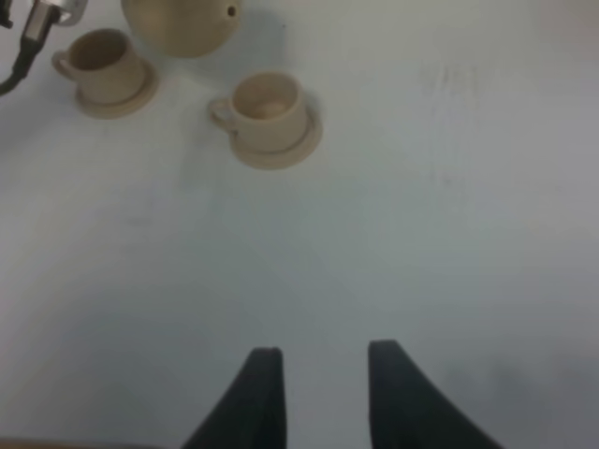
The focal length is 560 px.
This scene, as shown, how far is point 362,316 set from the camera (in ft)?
1.044

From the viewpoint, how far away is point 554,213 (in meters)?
0.338

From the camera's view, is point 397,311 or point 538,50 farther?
point 538,50

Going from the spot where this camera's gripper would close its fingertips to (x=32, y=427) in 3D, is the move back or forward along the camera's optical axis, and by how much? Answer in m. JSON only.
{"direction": "back", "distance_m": 0.034}

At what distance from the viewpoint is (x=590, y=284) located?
0.311 meters

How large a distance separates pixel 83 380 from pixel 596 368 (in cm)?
9.0

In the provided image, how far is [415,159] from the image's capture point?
37.3cm

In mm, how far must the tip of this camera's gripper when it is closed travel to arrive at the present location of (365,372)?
189

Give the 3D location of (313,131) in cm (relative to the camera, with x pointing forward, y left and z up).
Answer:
(39.5, -1.1, 6.8)

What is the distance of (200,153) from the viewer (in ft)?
1.316

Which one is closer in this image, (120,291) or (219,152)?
(120,291)

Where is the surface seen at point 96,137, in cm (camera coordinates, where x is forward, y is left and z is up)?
(42.4, 15.0, 6.7)

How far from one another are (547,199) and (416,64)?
14.4cm

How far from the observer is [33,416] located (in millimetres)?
89

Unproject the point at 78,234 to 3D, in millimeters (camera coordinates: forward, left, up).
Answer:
(377, 146, -4)

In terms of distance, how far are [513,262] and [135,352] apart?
0.222 meters

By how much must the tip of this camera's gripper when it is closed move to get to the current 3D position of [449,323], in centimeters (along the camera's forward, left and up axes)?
(19.0, -7.9, -2.1)

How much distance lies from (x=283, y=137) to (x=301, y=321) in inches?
4.89

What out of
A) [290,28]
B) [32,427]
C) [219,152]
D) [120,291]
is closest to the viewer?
[32,427]

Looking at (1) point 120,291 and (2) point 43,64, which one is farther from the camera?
(2) point 43,64

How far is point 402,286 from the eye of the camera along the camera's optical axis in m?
0.325

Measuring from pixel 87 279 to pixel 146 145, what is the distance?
0.110 m

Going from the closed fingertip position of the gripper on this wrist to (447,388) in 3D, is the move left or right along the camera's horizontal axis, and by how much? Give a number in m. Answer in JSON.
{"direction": "right", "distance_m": 0.072}

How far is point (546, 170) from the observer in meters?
0.355

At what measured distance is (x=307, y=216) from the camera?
36.0 cm

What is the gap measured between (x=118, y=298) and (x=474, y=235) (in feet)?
0.717

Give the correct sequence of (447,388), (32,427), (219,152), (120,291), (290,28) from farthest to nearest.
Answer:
(290,28) > (219,152) > (120,291) > (447,388) > (32,427)
